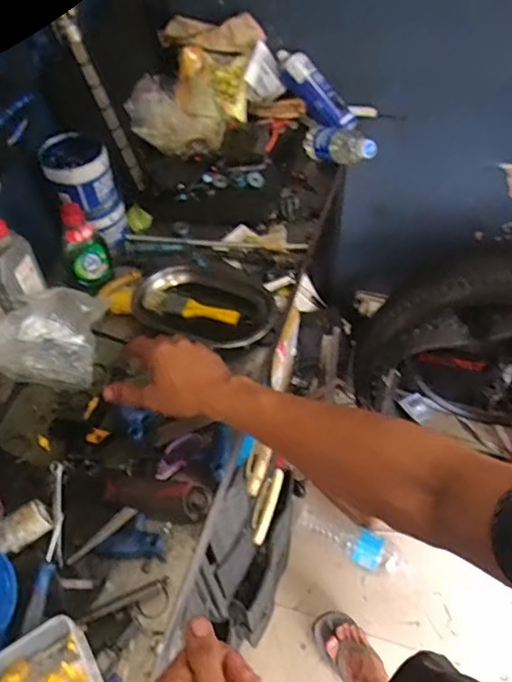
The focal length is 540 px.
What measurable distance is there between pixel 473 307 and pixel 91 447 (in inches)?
37.66

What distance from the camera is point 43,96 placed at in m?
0.792

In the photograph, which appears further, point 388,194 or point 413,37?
point 388,194

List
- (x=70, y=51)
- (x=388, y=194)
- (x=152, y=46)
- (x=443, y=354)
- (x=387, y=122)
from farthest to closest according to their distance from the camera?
(x=443, y=354) > (x=388, y=194) > (x=387, y=122) > (x=152, y=46) > (x=70, y=51)

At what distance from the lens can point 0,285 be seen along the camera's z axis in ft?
2.478

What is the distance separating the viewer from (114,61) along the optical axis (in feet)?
3.213

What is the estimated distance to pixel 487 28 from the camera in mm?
997

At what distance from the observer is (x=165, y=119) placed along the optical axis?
1.060 m

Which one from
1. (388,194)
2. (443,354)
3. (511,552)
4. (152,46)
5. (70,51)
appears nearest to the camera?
(511,552)

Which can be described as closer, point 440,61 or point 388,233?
point 440,61

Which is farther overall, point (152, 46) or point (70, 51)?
point (152, 46)

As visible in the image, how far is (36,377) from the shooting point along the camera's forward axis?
753mm

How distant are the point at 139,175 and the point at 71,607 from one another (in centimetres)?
68.9

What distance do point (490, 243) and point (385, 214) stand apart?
26.5cm

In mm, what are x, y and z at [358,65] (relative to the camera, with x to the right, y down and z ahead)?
(240, -645, 1266)

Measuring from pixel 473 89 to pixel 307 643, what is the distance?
1.308m

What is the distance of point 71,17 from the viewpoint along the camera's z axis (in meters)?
0.758

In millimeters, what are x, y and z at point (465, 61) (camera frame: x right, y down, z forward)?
(422, -562, 1090)

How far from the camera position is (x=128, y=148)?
0.912m

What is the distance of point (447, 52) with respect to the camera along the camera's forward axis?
1096mm

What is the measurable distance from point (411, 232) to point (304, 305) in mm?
350

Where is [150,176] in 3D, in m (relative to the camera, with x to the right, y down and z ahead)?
(-0.190, -0.295, 0.973)

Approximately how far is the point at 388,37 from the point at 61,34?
27.81 inches
